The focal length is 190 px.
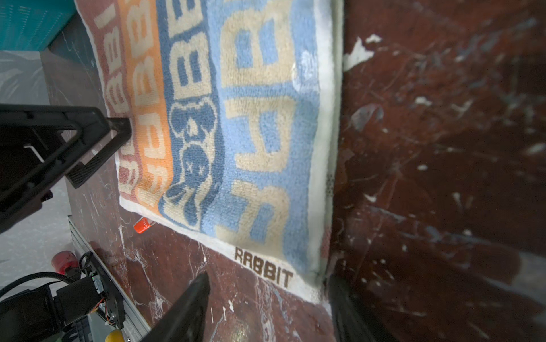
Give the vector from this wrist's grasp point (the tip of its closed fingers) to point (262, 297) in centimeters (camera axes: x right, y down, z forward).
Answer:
(-0.2, 3.0, 3.7)

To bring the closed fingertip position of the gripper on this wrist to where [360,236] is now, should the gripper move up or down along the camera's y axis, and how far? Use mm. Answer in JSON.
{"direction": "up", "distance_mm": 23}

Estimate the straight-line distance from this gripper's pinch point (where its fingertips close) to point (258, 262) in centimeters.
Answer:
2.4

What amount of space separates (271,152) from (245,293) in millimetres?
105

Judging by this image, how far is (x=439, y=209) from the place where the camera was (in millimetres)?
69

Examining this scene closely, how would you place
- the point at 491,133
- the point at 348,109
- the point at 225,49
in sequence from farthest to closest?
the point at 225,49 > the point at 348,109 > the point at 491,133

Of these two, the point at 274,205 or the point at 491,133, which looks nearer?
the point at 491,133

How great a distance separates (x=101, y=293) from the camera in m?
0.382

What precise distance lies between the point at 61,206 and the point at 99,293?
0.358 metres

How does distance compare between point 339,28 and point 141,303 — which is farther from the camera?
point 141,303

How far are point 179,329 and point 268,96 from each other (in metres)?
0.092

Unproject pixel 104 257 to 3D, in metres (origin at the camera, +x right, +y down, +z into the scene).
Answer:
(-0.325, 0.162, 0.387)

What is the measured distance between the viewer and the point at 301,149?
8.6cm

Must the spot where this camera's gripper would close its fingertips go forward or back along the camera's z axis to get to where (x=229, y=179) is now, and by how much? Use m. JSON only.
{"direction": "forward", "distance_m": 0.022}

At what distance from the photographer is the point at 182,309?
7.0 cm

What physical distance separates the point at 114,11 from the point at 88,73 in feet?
0.491

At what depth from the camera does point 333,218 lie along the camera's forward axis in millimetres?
93

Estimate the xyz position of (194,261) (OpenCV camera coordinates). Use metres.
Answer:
(-0.066, 0.077, 0.178)

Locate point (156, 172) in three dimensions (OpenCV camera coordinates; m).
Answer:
(-0.099, 0.000, 0.175)

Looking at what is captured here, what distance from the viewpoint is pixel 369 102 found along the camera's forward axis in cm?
7.7

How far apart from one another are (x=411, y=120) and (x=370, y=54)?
0.093 ft

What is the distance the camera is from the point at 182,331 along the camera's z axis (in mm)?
64

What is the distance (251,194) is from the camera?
106 mm

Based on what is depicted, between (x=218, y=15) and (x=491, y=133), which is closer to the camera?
(x=491, y=133)

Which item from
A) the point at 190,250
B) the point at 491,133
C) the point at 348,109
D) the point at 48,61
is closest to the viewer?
the point at 491,133

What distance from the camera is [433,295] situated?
0.244ft

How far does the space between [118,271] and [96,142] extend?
1.079 feet
